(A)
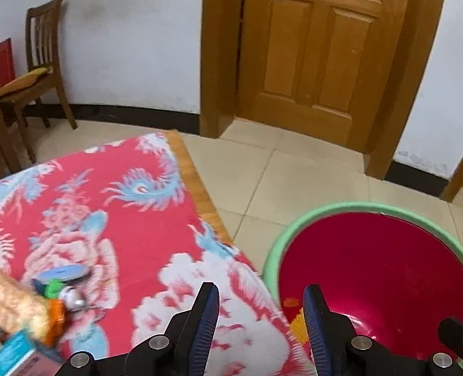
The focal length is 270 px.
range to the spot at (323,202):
42.8 inches
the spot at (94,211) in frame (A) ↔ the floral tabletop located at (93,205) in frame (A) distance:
0.5 inches
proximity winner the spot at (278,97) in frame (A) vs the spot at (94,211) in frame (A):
the spot at (94,211) in frame (A)
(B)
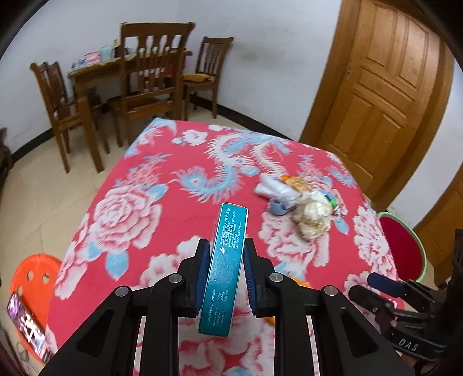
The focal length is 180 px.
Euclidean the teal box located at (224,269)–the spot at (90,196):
45.3 inches
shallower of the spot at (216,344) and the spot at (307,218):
the spot at (216,344)
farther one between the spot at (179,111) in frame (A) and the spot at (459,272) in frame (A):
the spot at (179,111) in frame (A)
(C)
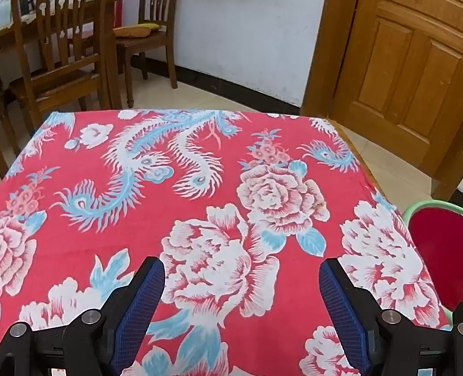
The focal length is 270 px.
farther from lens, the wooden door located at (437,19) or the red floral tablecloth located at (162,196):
the wooden door
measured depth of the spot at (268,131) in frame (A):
59.3 inches
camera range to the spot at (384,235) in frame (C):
11.5 inches
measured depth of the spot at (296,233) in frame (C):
11.4 inches
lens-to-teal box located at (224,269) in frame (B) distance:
3.9 inches
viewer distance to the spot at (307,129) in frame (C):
18.1 inches
